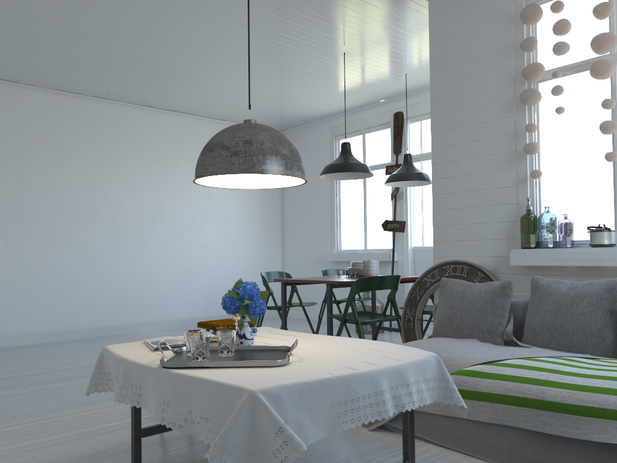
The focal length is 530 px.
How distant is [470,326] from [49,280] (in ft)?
20.3

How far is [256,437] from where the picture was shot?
1965 mm

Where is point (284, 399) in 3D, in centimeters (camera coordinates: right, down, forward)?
(-9, 59, 200)

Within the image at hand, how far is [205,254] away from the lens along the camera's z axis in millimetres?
9441

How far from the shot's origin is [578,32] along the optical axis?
165 inches

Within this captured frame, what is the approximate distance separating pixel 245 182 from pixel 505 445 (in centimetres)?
209

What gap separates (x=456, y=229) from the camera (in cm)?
491

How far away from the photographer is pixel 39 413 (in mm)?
4144

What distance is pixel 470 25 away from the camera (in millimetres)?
4816

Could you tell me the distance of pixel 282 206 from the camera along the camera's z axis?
34.8 ft

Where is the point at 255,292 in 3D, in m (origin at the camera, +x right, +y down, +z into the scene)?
(-0.27, 0.26, 2.73)

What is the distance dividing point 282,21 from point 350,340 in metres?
3.94

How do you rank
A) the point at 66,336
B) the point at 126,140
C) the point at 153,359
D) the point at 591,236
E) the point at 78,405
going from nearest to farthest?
the point at 153,359 → the point at 591,236 → the point at 78,405 → the point at 66,336 → the point at 126,140

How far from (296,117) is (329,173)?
379 cm

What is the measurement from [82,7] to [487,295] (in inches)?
184

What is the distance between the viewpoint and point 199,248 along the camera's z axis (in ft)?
30.7

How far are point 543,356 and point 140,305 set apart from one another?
676cm

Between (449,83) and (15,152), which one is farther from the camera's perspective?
(15,152)

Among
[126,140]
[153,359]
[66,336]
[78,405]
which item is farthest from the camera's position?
[126,140]

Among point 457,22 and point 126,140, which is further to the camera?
point 126,140

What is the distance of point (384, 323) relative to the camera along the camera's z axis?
338 inches

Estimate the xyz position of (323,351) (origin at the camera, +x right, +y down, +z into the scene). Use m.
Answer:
(0.07, 0.55, 2.67)

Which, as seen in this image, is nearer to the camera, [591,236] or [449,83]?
[591,236]
